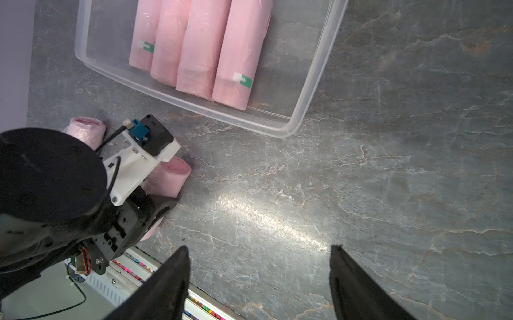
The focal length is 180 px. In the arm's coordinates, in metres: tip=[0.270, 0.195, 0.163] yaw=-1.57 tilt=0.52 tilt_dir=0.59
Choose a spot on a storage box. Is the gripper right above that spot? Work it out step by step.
Storage box: at (305, 21)
Spot straight below the gripper: (293, 192)
Offset right in the picture ≈ 0.013 m
Offset up in the picture ≈ 0.203 m
Picture right, in the arm's axes = (cos(yaw), sin(yaw)) = (cos(-1.57), sin(-1.57)) = (0.001, -1.000)
Picture up, in the arm's axes = (-sin(yaw), cos(yaw)) = (1.000, 0.001)
Move = offset right · picture right + offset up · picture up = 0.013 · (0.001, -1.000) + 0.203 · (1.000, 0.001) = (0.203, -0.013) m
Target = tip + move = (0.270, 0.195) + (0.203, -0.013) = (0.473, 0.182) m
Distance to move = √(0.203² + (-0.013)²) = 0.203 m
Lined up (within 0.02 m)? 0.203 ≥ 0.02, so no
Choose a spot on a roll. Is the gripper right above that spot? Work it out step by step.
Roll: at (250, 12)
Spot straight below the gripper: (293, 192)
Offset right in the picture ≈ -0.041 m
Offset up in the picture ≈ 0.191 m
Picture right, in the arm's axes = (cos(yaw), sin(yaw)) = (cos(-1.57), sin(-1.57)) = (0.001, -1.000)
Picture up, in the arm's axes = (-sin(yaw), cos(yaw)) = (1.000, 0.001)
Move = offset right · picture right + offset up · picture up = -0.041 · (0.001, -1.000) + 0.191 · (1.000, 0.001) = (0.191, 0.041) m
Target = tip + move = (0.270, 0.195) + (0.191, 0.041) = (0.461, 0.236) m
Distance to move = √(0.191² + 0.041²) = 0.195 m
Lined up (within 0.02 m)? 0.195 ≥ 0.02, so no
